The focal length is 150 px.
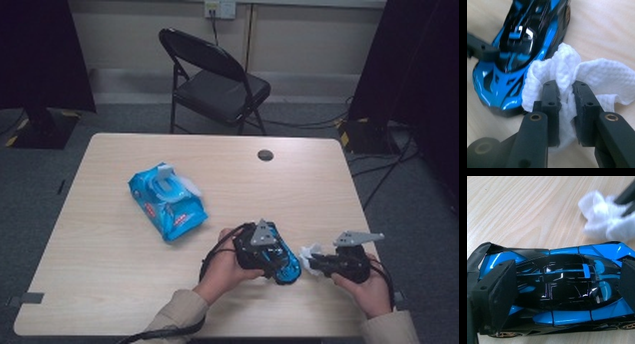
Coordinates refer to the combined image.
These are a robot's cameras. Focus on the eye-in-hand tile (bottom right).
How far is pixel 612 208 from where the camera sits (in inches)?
5.24

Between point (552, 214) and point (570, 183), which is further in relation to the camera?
point (570, 183)

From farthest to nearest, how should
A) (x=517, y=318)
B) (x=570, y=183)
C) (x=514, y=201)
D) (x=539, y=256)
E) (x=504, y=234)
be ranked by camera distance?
(x=570, y=183)
(x=514, y=201)
(x=504, y=234)
(x=539, y=256)
(x=517, y=318)

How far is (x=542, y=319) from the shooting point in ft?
0.278

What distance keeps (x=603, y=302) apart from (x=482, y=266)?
88 mm

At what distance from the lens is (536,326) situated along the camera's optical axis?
0.276 ft

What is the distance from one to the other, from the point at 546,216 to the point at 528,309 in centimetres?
13.5

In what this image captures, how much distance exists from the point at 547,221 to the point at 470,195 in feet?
0.442

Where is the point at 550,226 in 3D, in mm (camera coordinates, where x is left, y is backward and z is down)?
(0, -182, -41)

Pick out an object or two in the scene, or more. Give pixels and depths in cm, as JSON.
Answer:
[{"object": "blue toy car", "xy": [559, 284], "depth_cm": 9.1}]

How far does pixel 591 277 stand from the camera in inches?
3.73

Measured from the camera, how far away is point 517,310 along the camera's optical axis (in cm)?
8.7

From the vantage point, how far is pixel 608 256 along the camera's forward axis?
0.111 meters

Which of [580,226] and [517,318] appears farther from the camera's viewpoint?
[580,226]

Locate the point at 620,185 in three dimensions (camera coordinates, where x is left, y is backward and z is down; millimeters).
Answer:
(-105, -229, -114)

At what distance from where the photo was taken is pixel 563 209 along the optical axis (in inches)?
7.89

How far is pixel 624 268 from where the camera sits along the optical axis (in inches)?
3.32

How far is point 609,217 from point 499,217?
135 millimetres
